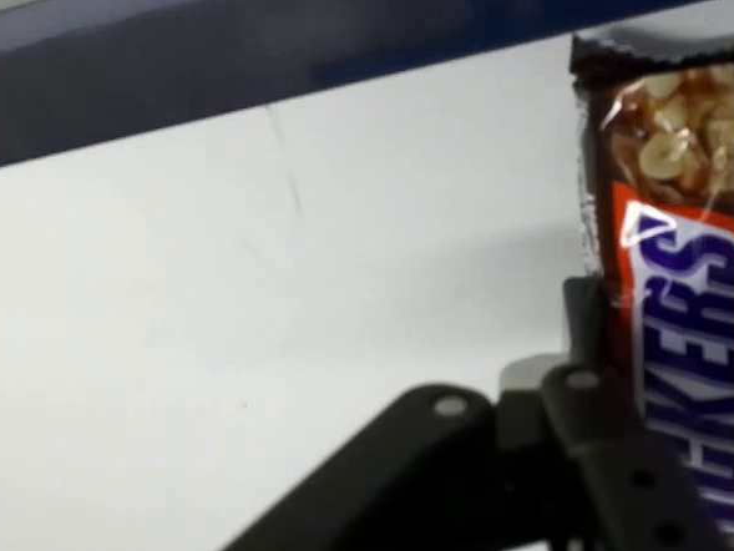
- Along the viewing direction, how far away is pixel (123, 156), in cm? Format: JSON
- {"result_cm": 18.6}
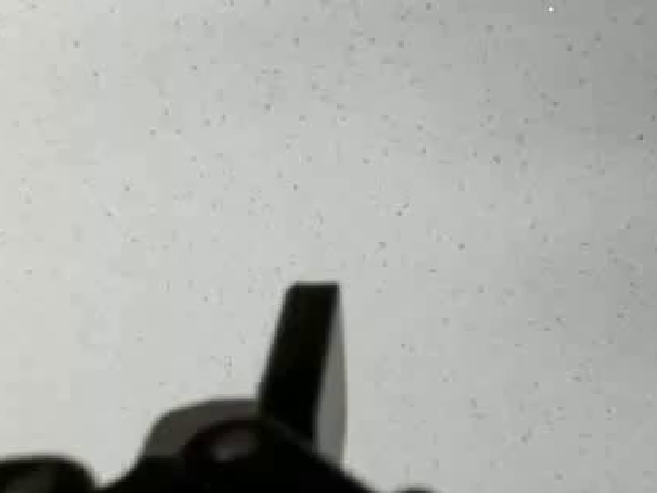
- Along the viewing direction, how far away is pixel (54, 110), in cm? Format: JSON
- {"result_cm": 58.1}
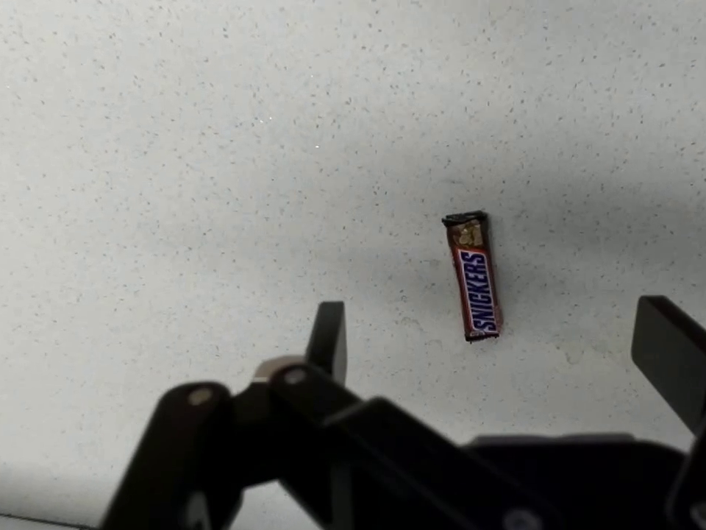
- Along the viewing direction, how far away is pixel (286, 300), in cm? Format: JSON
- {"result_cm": 48.5}
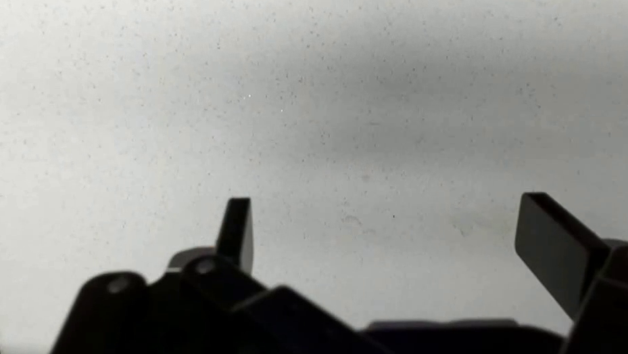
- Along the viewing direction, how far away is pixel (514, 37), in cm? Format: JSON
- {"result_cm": 55.0}
